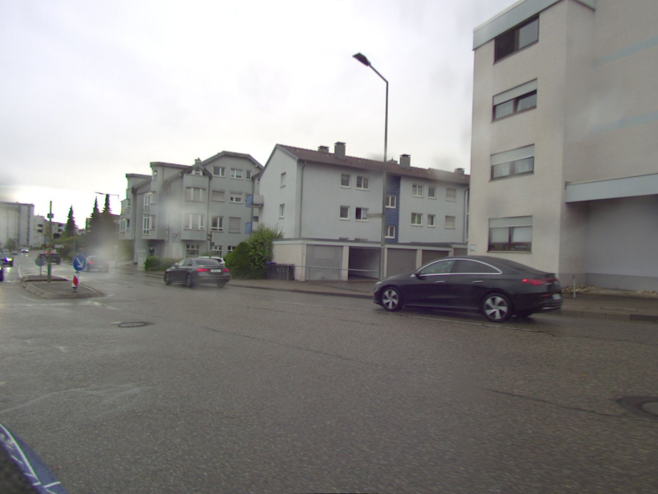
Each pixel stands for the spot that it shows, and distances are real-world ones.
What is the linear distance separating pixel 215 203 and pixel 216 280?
2974cm

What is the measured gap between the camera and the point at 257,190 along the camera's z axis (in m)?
48.3

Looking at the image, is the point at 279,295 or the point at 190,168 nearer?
the point at 279,295

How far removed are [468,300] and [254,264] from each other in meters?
20.7

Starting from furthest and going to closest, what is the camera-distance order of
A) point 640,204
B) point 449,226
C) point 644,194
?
point 449,226 → point 640,204 → point 644,194

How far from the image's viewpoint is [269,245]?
28.0 metres

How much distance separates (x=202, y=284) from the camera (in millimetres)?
18957

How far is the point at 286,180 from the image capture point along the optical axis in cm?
3453

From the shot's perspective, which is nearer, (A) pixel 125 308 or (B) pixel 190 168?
(A) pixel 125 308

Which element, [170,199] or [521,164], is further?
[170,199]

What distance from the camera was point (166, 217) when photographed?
49.6 metres

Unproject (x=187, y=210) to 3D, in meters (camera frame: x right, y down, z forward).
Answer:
(-15.21, -3.80, 44.76)

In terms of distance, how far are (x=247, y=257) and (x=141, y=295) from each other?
12.0 meters

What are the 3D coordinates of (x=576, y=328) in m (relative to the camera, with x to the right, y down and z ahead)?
(4.78, 1.53, 7.76)

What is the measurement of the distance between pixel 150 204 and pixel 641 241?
158 ft

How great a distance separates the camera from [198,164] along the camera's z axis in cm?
5422

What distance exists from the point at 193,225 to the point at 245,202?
24.9ft

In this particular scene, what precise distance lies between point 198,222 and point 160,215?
7359 mm

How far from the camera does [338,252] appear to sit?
79.3 ft

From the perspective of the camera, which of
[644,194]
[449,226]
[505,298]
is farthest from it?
[449,226]

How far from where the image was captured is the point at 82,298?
14.2 metres

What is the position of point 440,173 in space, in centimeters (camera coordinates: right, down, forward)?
(1187, -756, 4342)

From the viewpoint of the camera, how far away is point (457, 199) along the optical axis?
130ft
